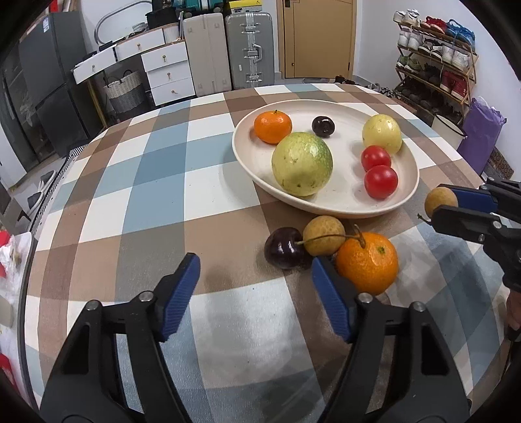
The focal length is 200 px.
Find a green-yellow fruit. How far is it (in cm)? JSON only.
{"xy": [302, 163], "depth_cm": 15.6}
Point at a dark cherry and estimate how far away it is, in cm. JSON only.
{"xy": [323, 126], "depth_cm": 24.2}
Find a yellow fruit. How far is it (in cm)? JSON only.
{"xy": [382, 133], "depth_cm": 19.4}
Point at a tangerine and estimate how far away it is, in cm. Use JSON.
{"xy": [273, 128], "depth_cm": 23.3}
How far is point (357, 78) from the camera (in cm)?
207.1
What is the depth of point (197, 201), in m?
0.20
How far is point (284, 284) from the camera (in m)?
0.14
